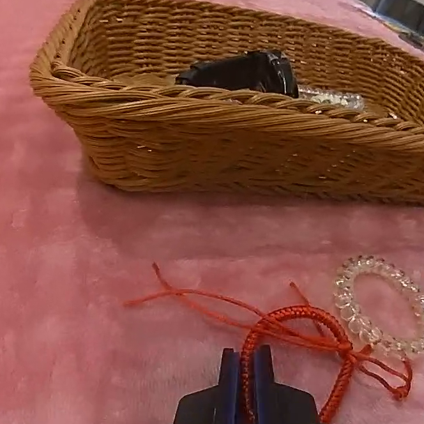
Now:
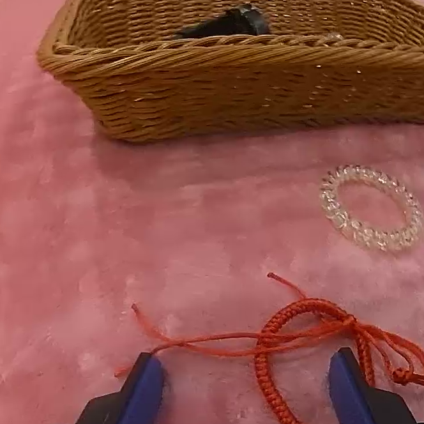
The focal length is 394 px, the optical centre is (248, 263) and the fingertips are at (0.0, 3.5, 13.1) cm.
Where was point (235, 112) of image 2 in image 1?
[246, 174]
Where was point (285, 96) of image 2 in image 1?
[304, 166]
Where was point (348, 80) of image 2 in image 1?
[375, 160]
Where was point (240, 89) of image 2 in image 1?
[259, 152]
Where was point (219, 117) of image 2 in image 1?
[227, 177]
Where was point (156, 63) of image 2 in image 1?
[176, 114]
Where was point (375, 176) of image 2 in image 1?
[389, 271]
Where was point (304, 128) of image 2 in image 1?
[315, 201]
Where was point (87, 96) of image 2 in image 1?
[85, 133]
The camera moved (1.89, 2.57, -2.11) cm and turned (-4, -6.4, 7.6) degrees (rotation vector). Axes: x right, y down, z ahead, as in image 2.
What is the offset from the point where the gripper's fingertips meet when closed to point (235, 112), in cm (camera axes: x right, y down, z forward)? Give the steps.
Match in image 1: (246, 174)
Lens distortion: small
With the camera's turn undone = (246, 174) rotated by (4, 6.4, -7.6) degrees = (277, 142)
Parallax in x = 277 - 235 = 42 px
Pixels from centre = 277 - 248 = 29 px
Depth = (focal length · move right - pixels from centre · move ahead) / parallax = (394 · 1.89 - 29 · (-2.11)) / 42 = (744.66 - (-61.19)) / 42 = 805.85 / 42 = 19.2 cm
Right of the camera ≈ -0.7 cm
Down from the camera ≈ -7.8 cm
From the fingertips = (right, down, depth) - fingertips = (-0.7, -7.8, 19.2) - (0.0, 3.5, 13.1) = (-0.7, -11.3, 6.1) cm
Between the fingers? no
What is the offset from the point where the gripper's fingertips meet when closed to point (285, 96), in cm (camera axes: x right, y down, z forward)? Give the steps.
Match in image 1: (304, 166)
Lens distortion: noticeable, but triangulation still works here
With the camera's turn undone = (304, 166) rotated by (4, 6.4, -7.6) degrees = (335, 124)
Parallax in x = 335 - 285 = 50 px
Pixels from centre = 335 - 248 = 87 px
Depth = (focal length · move right - pixels from centre · move ahead) / parallax = (394 · 1.89 - 87 · (-2.11)) / 50 = (744.66 - (-183.57)) / 50 = 928.23 / 50 = 18.6 cm
Right of the camera ≈ 1.9 cm
Down from the camera ≈ -8.4 cm
From the fingertips = (right, down, depth) - fingertips = (1.9, -8.4, 18.6) - (0.0, 3.5, 13.1) = (1.9, -11.9, 5.5) cm
Between the fingers? no
